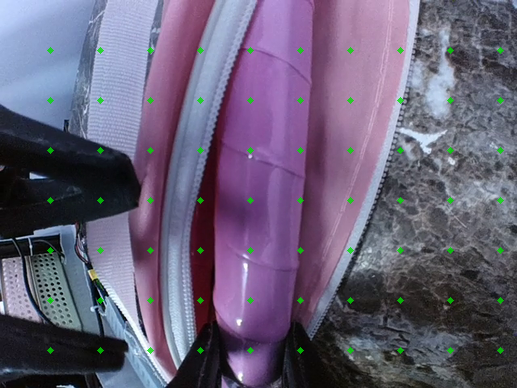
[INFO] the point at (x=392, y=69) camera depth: 6.8cm.
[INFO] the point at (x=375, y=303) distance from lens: 7.7cm.
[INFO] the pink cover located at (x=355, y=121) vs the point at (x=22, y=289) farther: The point at (x=22, y=289).
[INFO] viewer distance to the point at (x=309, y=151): 8.8cm.
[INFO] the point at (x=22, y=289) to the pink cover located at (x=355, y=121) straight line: 69.4cm.
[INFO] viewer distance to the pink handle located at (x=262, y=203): 7.1cm.
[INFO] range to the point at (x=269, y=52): 6.3cm.
